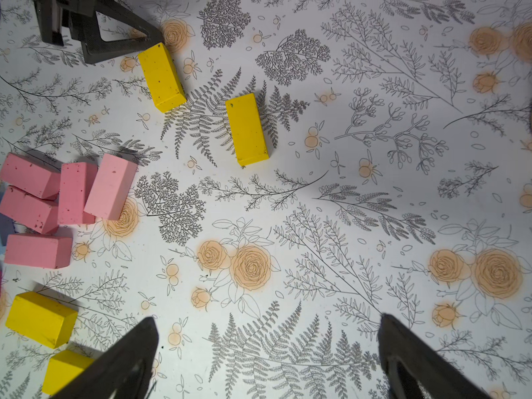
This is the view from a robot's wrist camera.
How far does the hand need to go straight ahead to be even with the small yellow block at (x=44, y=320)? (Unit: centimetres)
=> 8.4 cm
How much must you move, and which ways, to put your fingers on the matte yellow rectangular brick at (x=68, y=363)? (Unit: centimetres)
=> 19.1 cm left, 13.9 cm down, 6.3 cm forward
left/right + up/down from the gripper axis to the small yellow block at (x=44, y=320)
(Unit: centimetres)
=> 22.1 cm left, 11.0 cm down
